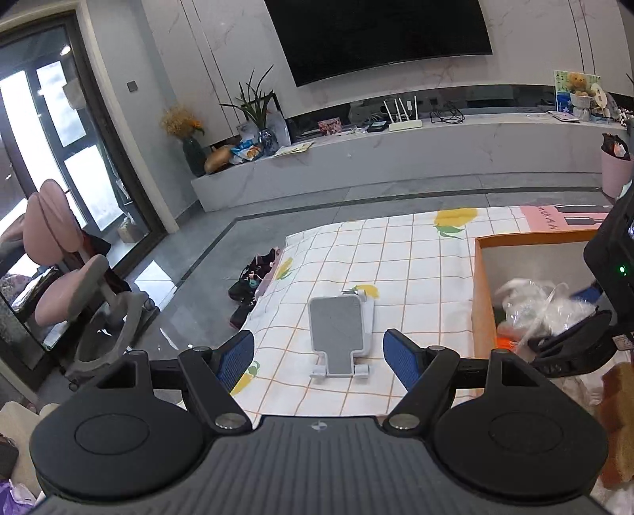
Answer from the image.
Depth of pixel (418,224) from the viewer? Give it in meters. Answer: 0.516
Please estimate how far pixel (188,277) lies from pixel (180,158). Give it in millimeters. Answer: 1245
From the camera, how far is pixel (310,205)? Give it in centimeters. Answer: 174.9
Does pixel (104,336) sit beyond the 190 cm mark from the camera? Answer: No.
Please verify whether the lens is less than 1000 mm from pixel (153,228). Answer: No.
